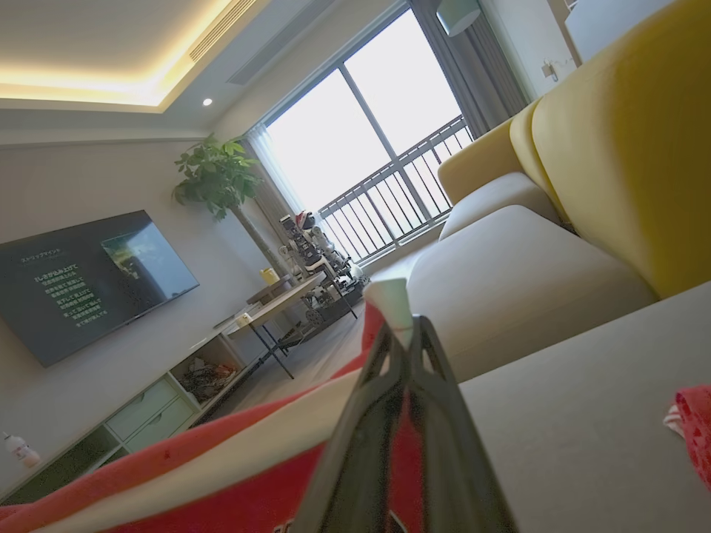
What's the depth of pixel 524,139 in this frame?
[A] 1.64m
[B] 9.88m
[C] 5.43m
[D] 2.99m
A
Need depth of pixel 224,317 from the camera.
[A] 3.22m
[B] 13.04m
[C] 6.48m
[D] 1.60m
A
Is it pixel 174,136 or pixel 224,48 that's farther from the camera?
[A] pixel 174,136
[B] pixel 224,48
A
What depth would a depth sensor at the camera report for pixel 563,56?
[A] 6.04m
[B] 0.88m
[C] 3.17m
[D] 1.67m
D
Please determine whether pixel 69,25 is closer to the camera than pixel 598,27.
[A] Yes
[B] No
B
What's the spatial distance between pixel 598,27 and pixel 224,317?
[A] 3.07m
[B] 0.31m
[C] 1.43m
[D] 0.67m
A
